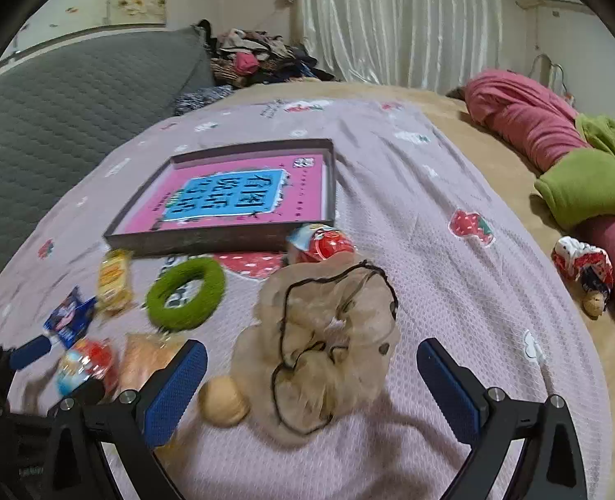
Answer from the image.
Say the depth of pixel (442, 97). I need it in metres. 1.088 metres
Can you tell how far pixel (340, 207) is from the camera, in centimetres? 29.5 centimetres
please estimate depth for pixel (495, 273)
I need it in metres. 0.197 metres
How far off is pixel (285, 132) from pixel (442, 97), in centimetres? 118.1 centimetres
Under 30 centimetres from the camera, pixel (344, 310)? yes
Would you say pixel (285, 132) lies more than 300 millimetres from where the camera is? yes
